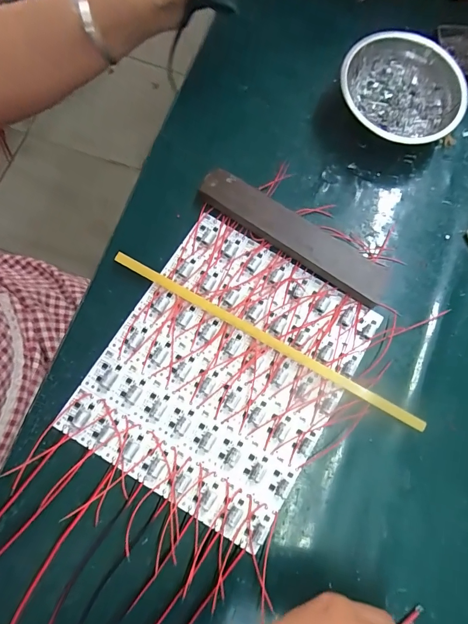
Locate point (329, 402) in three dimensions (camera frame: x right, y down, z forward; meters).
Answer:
(0.085, 0.082, 0.307)

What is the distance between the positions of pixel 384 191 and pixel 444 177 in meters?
0.071

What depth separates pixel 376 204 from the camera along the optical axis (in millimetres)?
369

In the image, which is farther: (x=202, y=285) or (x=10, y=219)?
(x=10, y=219)

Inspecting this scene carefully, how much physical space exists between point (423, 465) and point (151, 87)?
4.710ft

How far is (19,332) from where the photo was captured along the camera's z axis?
39.0 centimetres

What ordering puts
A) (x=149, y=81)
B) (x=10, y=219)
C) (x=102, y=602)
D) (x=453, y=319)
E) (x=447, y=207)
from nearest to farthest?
(x=102, y=602)
(x=453, y=319)
(x=447, y=207)
(x=10, y=219)
(x=149, y=81)

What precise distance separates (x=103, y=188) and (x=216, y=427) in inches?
40.18

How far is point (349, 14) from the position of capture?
0.443 m

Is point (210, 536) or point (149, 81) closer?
point (210, 536)

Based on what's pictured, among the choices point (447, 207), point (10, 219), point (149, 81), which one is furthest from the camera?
point (149, 81)

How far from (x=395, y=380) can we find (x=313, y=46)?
0.418 m

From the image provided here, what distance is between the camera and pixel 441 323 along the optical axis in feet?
1.082

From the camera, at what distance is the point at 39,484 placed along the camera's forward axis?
30.1cm

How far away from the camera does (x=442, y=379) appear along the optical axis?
0.323 meters

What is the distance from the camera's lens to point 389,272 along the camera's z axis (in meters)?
0.342

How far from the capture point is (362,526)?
0.945 feet

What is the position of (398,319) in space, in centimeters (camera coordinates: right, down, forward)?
(16.0, 0.9, 33.5)

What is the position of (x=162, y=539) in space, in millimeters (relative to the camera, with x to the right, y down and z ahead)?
(-57, 185, 282)

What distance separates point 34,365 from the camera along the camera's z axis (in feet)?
1.245

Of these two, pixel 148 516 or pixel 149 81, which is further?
pixel 149 81

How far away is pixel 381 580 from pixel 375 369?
176 millimetres

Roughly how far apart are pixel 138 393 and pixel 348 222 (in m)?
0.263
